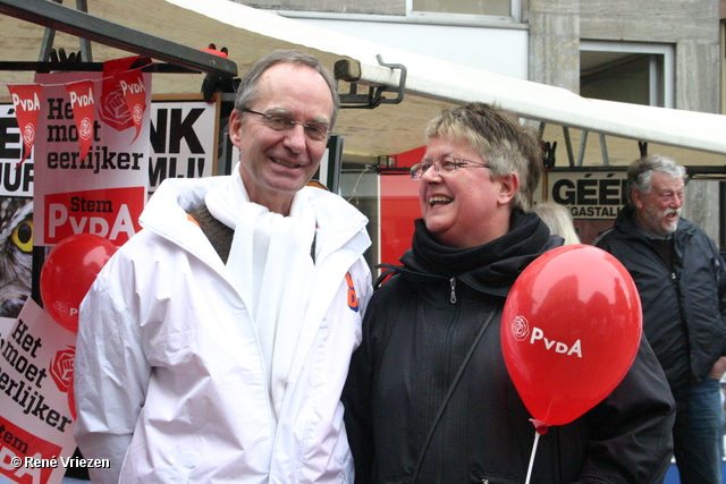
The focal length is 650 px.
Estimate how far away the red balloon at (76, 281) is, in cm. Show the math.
Endpoints: (101, 236), (58, 324)
True size ≈ 36.0 cm
Size in pixels = √((101 − 58)² + (324 − 236)²) = 98 px
Depth = focal length × true size ÷ size in pixels = 650 × 36.0 ÷ 98 = 238.8 cm
